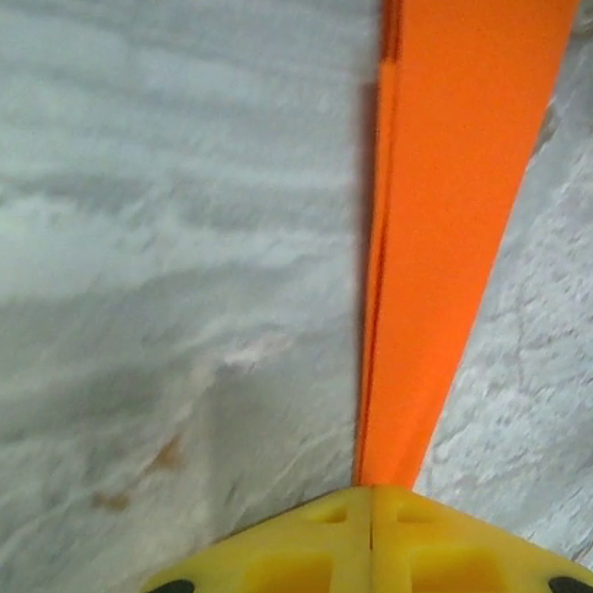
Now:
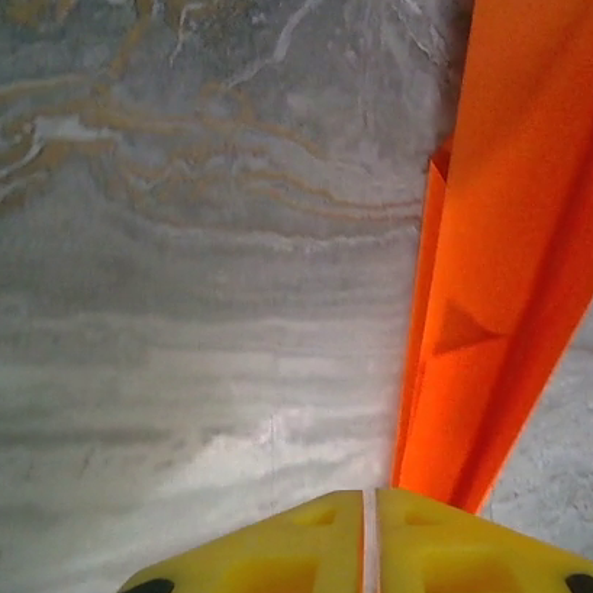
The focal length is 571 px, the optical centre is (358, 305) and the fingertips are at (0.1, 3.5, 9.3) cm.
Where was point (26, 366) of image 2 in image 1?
out of view
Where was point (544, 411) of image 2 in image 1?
[582, 219]
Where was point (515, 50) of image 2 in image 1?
out of view
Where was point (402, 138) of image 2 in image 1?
out of view
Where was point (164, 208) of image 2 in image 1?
out of view
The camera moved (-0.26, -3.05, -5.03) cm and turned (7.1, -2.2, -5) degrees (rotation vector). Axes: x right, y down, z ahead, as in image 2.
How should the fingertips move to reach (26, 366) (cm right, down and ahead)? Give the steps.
Same point in image 1: out of view, so can't triangulate
Estimated depth ≈ 8.4 cm
Right of the camera = (x − centre x) × depth / focal length = (26 − 358) × 8.4 / 571 = -4.9 cm
Down from the camera = (y − centre y) × depth / focal length = (366 − 305) × 8.4 / 571 = 0.9 cm
Offset = (right, down, depth) − fingertips = (-4.9, 0.9, 8.4) − (0.1, 3.5, 9.3) = (-5.0, -2.6, -0.9) cm
Between the fingers? no
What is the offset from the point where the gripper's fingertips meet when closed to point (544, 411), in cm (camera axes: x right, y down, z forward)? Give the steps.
Same point in image 1: (582, 219)
Lens distortion: small
With the camera's turn undone = (582, 219) rotated by (-7.1, 2.2, 5) degrees = (609, 310)
Parallax in y = 310 − 411 = -101 px
Pixels from centre = 310 − 305 = 5 px
Depth = (focal length × move down − pixels from centre × move ahead) / parallax = (571 × (-3.05) − 5 × (-5.03)) / (-101) = (-1741.55 − (-25.15)) / (-101) = -1716.4 / (-101) = 17.0 cm
Right of the camera = (x − centre x) × depth / focal length = (544 − 358) × 17.0 / 571 = 5.5 cm
Down from the camera = (y − centre y) × depth / focal length = (411 − 305) × 17.0 / 571 = 3.2 cm
Offset = (right, down, depth) − fingertips = (5.5, 3.2, 17.0) − (0.1, 3.5, 9.3) = (5.4, -0.3, 7.7) cm
Between the fingers? no
